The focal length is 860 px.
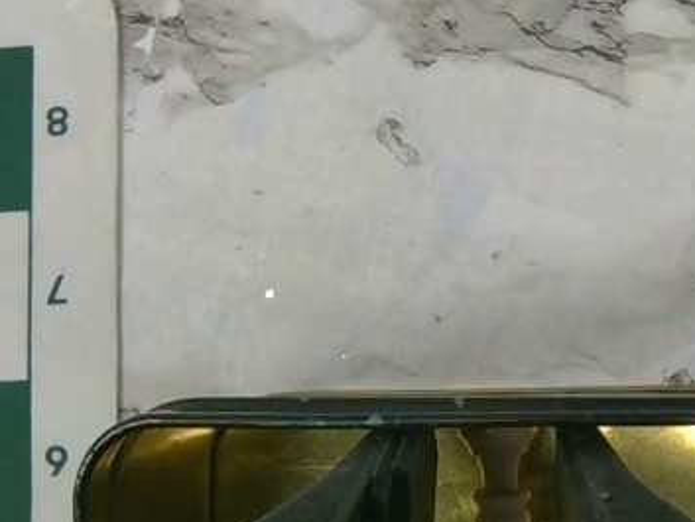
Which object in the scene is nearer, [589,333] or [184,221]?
[589,333]

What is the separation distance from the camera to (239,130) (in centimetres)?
19.6

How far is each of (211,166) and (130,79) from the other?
0.090 ft

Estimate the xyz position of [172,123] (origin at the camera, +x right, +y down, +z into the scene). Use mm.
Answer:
(-37, -30, 200)

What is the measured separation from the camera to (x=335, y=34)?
0.193m

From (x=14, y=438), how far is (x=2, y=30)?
0.091 m

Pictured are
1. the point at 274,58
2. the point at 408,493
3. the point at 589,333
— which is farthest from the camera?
the point at 274,58

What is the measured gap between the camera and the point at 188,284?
19.5 centimetres

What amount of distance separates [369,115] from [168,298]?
0.059 metres

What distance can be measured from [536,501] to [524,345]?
0.032 metres

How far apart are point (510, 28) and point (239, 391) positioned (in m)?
0.097

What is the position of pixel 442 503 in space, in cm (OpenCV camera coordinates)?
(1.9, 4.9, 16.9)

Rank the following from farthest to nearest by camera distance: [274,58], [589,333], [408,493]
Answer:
[274,58] > [589,333] > [408,493]

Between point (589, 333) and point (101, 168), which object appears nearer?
point (589, 333)

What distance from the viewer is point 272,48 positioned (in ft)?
0.644

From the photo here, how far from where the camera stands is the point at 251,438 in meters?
0.180

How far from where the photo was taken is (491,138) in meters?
0.181

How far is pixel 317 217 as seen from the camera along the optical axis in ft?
0.620

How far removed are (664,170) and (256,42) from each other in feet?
0.304

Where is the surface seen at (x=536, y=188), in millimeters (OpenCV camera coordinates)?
(40, -15, 177)

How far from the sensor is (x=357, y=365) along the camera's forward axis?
0.599 ft

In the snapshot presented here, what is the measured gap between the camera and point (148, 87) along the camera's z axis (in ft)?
0.665

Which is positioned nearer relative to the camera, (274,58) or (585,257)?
(585,257)
